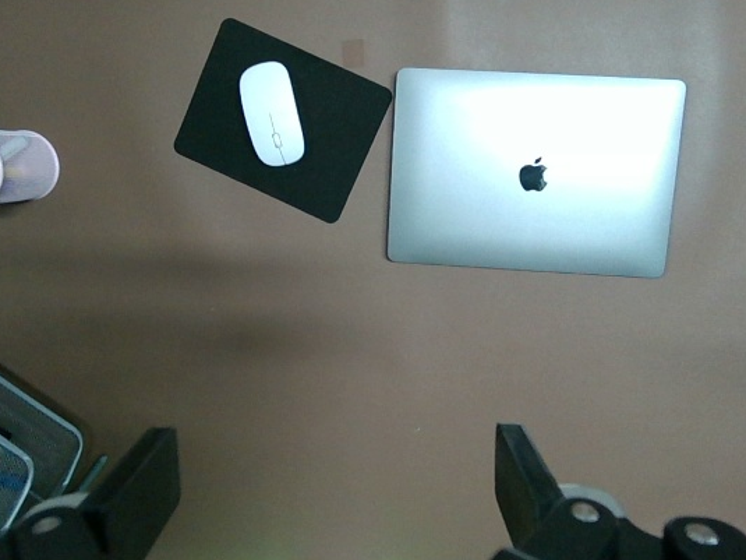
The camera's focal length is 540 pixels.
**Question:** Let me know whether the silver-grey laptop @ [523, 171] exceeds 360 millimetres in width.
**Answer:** No

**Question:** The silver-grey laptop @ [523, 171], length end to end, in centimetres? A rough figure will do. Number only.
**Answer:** 30

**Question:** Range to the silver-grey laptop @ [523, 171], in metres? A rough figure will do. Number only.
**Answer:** 0.58

